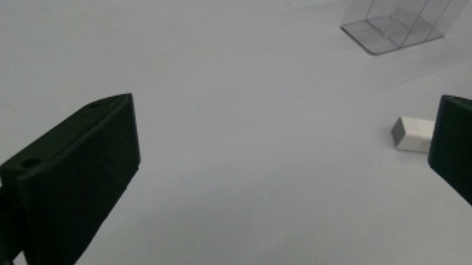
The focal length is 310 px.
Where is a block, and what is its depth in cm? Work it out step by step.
Pixel: (412, 134)
Endpoints: (410, 150), (414, 119)
Apparent size = sqrt((414 - 410)^2 + (150 - 119)^2) = 31 px
True size ≈ 2.4 cm
Distance from the camera = focal length * true size / apparent size = 310 * 2.4 / 31 = 24.0 cm
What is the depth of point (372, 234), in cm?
19.0
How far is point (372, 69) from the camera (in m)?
0.311
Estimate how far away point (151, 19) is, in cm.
31.6
